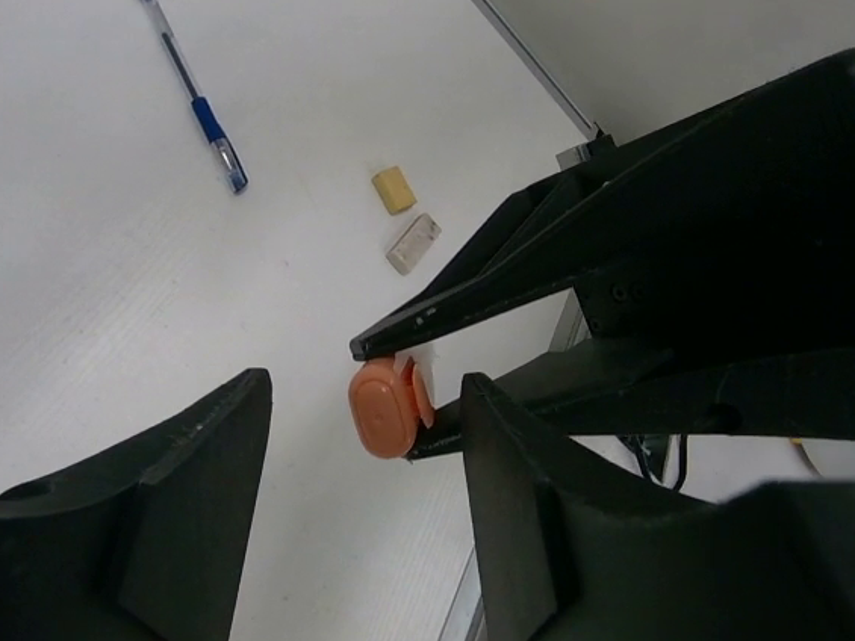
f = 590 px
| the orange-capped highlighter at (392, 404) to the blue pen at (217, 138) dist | 29.1 cm |
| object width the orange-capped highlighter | 2.0 cm |
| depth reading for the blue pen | 37.4 cm |
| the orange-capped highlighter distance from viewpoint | 14.0 cm |
